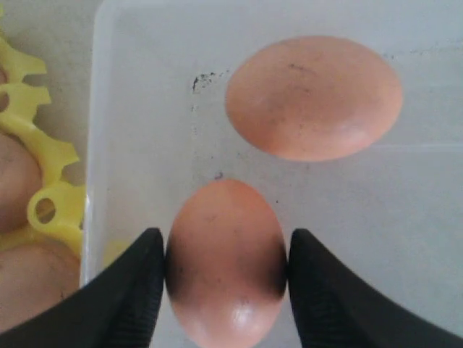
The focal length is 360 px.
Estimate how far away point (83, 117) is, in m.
0.178
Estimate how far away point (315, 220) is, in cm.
14.1
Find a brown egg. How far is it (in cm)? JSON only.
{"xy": [226, 261], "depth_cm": 10.3}
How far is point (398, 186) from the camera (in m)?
0.134
